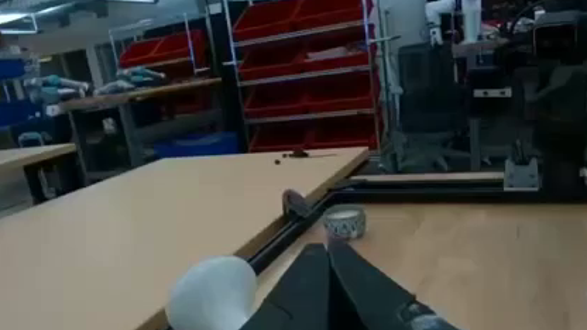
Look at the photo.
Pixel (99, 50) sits 5.48 meters from the camera.
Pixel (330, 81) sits 3.54 meters from the camera.
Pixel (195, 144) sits 3.41 meters from the camera.
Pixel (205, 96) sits 4.09 meters from the camera.
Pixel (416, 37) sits 3.38 meters from the camera.
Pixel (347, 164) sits 1.15 meters from the camera.
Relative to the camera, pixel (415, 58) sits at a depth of 3.40 meters.
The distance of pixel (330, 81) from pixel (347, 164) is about 2.48 meters.
